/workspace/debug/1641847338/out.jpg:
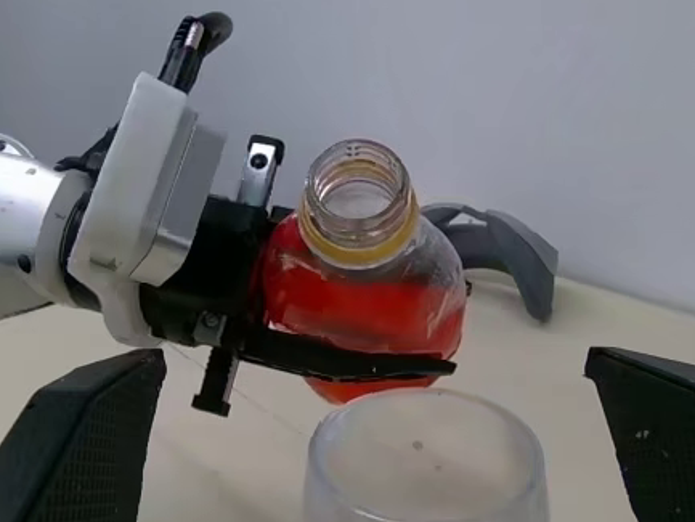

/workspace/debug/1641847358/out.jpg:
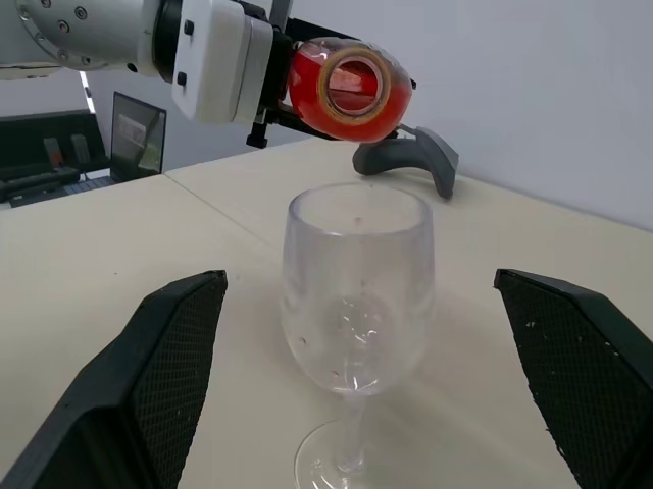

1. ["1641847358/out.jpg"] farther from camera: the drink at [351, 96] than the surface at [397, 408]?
No.
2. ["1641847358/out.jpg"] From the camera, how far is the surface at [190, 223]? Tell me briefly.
It's 51.1 centimeters away.
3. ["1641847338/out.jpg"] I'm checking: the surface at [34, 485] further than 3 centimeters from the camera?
Yes.
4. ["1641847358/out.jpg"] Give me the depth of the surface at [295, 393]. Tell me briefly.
That's 28.8 centimeters.
